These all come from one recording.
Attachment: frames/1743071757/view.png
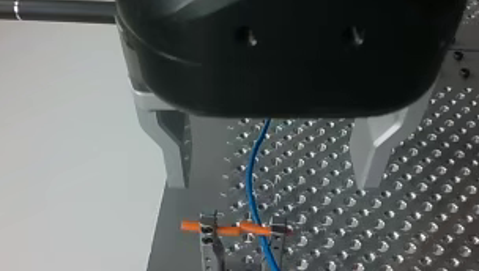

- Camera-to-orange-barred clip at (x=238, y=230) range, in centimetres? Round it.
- Roughly 18 cm from the viewpoint.
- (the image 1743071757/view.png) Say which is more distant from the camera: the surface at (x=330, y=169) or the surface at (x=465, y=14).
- The surface at (x=465, y=14), I'd say.
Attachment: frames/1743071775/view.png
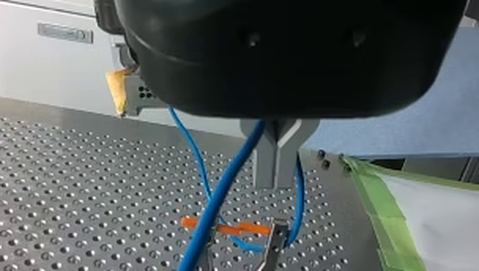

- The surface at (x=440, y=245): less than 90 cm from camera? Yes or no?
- Yes
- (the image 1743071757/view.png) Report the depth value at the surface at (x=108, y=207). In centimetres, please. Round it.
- Maybe 39 cm.
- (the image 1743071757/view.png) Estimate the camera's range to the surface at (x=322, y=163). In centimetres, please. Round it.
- Close to 42 cm.
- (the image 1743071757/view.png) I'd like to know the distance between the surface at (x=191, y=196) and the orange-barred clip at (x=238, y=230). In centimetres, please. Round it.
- 22 cm or so.
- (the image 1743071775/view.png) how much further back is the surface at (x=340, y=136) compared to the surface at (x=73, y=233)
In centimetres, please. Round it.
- 31 cm more distance.
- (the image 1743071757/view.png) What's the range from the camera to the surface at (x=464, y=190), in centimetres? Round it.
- 39 cm, roughly.
